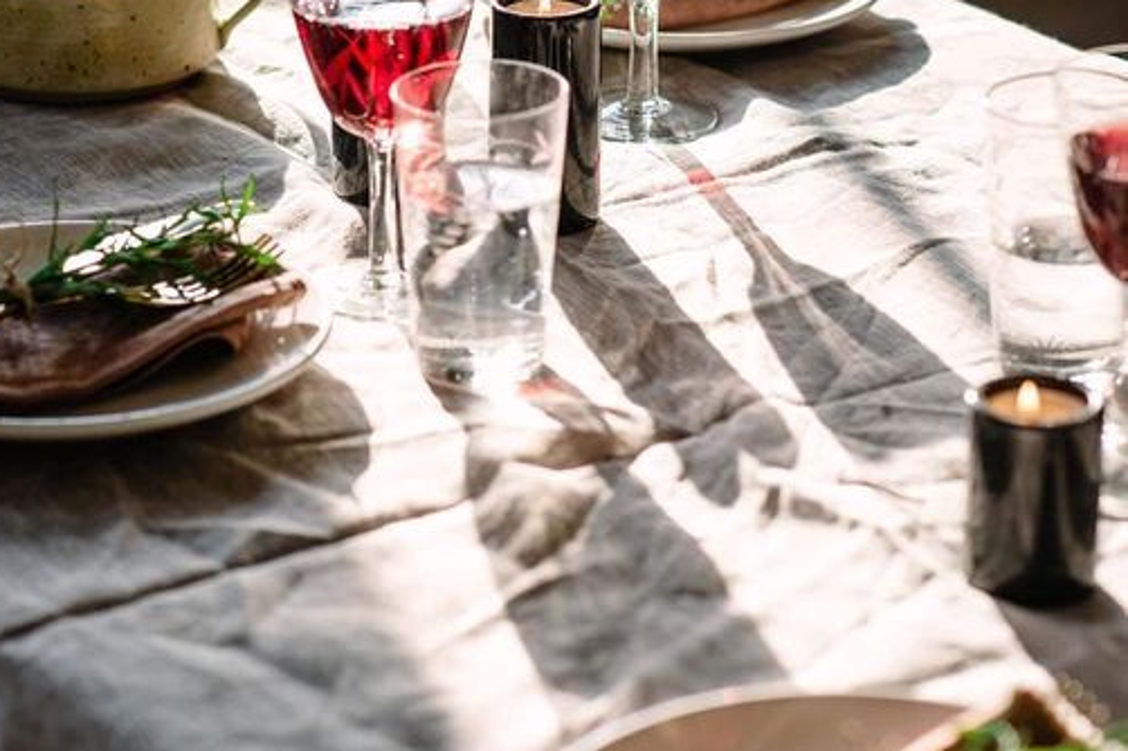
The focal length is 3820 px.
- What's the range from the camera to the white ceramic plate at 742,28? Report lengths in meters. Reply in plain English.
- Maybe 1.78 metres.
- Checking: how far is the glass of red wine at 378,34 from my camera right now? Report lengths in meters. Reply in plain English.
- I'd say 1.50 metres.
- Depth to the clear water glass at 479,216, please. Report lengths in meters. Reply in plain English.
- Roughly 1.40 metres.
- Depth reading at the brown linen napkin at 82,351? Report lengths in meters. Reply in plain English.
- About 1.42 metres.
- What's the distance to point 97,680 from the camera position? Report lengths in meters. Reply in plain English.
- Looks like 1.26 metres.
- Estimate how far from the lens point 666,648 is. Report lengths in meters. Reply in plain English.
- 1.28 metres.
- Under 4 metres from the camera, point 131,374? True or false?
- True
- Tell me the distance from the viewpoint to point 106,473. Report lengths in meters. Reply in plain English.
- Its depth is about 1.38 metres.
